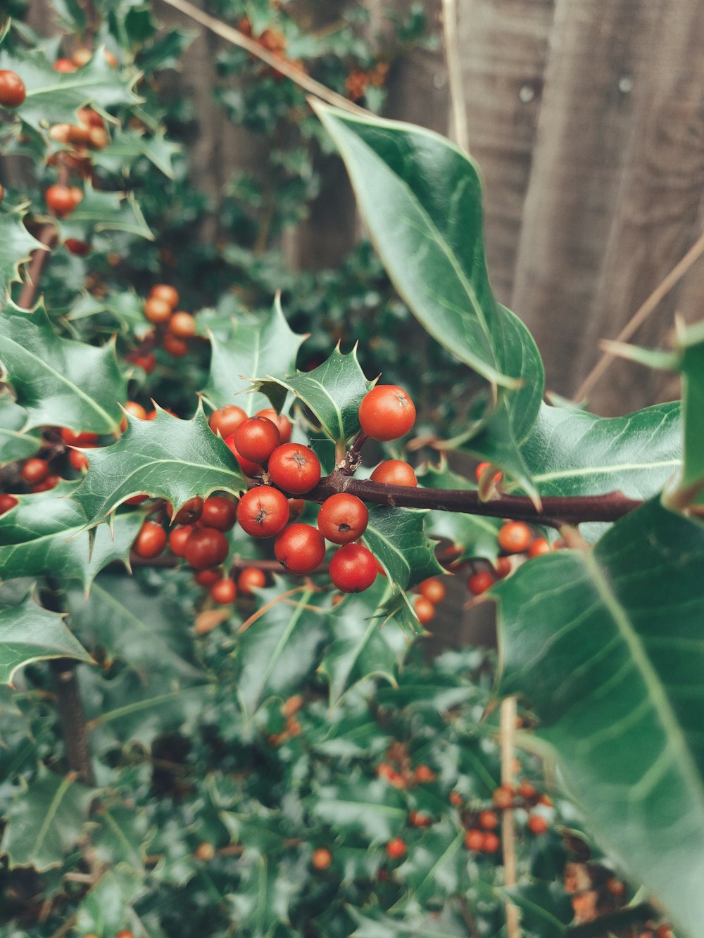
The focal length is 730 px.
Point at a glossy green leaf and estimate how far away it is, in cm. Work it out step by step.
Pixel: (158, 464)
Edges: (73, 495), (227, 450)
Size in pixels = √((227 - 73)² + (495 - 450)²) = 160 px
Actual size ≈ 2.8 cm
Distance from the camera = focal length · actual size / size in pixels = 730 · 2.8 / 160 = 12.8 cm
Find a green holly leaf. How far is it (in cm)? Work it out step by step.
Pixel: (443, 264)
Edges: (370, 117), (528, 489)
Size in pixels = √((528 - 370)² + (489 - 117)²) = 404 px
Actual size ≈ 4.9 cm
Distance from the camera = focal length · actual size / size in pixels = 730 · 4.9 / 404 = 8.9 cm
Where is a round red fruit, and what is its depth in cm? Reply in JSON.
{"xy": [387, 413], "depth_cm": 11.5}
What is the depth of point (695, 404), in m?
0.076
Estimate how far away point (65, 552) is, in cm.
15.3
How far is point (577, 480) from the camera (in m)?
0.132
